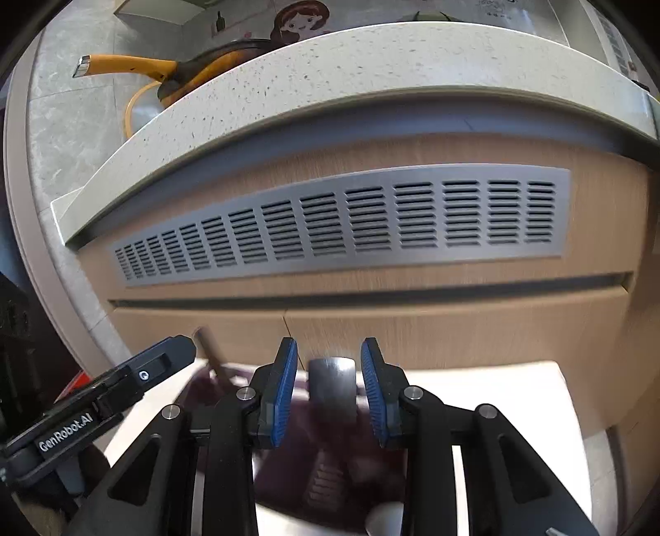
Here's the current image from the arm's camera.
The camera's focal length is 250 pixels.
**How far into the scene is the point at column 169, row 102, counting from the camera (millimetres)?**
346

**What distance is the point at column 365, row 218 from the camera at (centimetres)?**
20.3

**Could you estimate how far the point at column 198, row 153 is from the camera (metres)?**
0.190

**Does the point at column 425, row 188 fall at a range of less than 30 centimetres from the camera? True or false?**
True.

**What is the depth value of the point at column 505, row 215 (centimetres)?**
16.7

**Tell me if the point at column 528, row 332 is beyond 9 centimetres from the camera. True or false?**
True.

